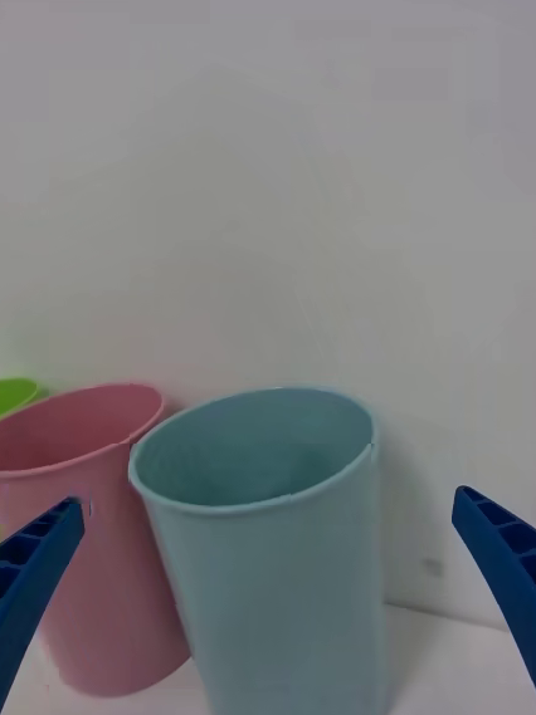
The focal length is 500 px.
In terms of distance to the camera, between the light blue bin seen at column 271, row 552 and the surface at column 390, row 308 the larger belongs to the surface at column 390, row 308.
In terms of distance to the camera, between the surface at column 203, row 356 and the surface at column 432, row 417 the larger belongs to the surface at column 203, row 356.
The surface at column 254, row 382 is at a depth of 43.6 cm.
The camera is separated from the surface at column 122, row 137 by 41.5 cm.
